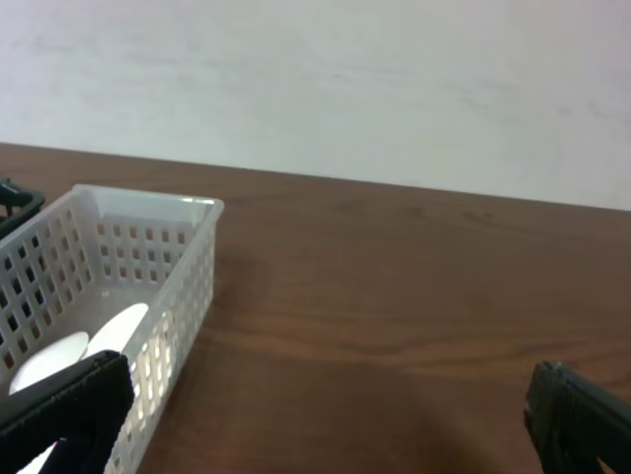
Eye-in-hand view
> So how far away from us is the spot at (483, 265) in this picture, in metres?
0.457 m.
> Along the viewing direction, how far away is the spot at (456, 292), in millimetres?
412 mm.
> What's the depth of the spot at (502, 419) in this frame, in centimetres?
29.1 cm.
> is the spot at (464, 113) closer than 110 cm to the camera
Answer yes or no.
Yes.
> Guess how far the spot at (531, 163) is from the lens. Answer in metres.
0.587 m.
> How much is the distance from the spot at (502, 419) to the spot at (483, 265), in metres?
0.199 m.
